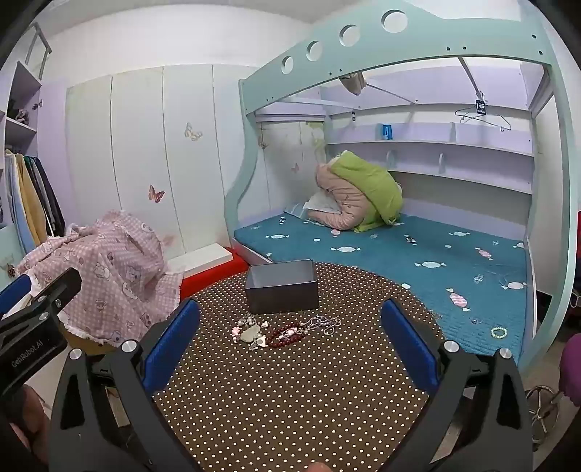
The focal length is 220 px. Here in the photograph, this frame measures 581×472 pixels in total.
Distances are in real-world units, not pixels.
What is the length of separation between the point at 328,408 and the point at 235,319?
0.869 ft

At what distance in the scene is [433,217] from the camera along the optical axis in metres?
1.52

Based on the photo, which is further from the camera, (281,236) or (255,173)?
(255,173)

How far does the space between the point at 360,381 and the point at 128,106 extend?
5.932ft

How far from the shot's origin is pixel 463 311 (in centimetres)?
63.3

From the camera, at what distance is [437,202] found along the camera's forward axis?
1452 millimetres

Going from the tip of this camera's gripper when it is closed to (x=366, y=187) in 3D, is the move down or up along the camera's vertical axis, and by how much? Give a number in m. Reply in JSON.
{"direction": "up", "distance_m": 0.372}

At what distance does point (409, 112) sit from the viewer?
1.39 m

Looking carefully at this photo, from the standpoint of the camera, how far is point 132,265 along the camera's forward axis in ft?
2.81

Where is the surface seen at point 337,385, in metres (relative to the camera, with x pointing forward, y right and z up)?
(0.267, 0.068, -0.215)

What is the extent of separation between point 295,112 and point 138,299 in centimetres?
185.4

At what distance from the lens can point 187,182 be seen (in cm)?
147.3

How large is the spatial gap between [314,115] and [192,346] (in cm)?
212.0

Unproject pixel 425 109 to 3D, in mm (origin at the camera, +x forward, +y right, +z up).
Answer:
(1283, 1038, 977)

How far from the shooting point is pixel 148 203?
1331 millimetres

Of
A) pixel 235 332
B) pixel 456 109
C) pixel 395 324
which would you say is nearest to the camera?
pixel 395 324

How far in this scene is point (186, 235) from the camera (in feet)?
5.12

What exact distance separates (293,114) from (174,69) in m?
1.10

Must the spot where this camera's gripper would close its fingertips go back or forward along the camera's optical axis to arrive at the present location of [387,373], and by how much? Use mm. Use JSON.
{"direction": "forward", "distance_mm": 138}

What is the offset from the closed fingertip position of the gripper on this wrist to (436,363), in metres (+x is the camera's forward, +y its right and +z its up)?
(-0.072, 0.050, -0.008)

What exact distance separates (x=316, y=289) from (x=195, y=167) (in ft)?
4.67

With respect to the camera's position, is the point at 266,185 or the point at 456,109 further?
the point at 266,185

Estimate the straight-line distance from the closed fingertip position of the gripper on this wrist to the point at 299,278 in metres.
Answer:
0.31

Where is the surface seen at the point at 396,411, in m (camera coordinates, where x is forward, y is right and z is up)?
(0.202, 0.141, -0.231)

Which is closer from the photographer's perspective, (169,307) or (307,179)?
(169,307)

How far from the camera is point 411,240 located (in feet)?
4.19

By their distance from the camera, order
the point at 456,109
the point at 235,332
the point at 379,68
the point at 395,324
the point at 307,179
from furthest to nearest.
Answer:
the point at 307,179 → the point at 379,68 → the point at 456,109 → the point at 235,332 → the point at 395,324
